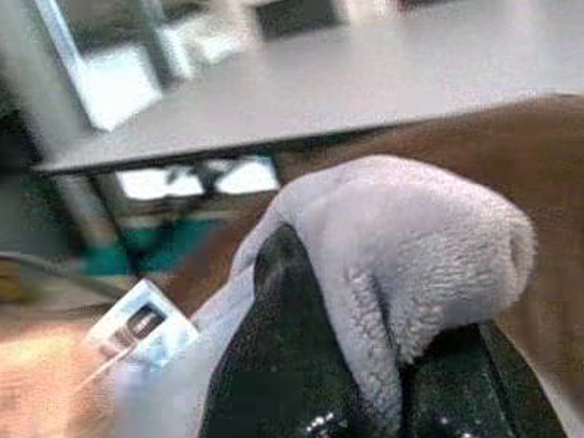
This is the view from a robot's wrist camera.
Could you check which is nearer to the camera, the spot at (155, 344) or the spot at (443, 334)?
the spot at (443, 334)

Work out how far the pillow seen at (406, 237) is from the camera's viewpoint.
6.7 centimeters

Depth reading at the spot at (469, 275)?
6.3 centimeters

Depth to the spot at (415, 212), please.
6.8 centimeters

Camera-to-spot at (308, 213) range?
8.2 centimeters

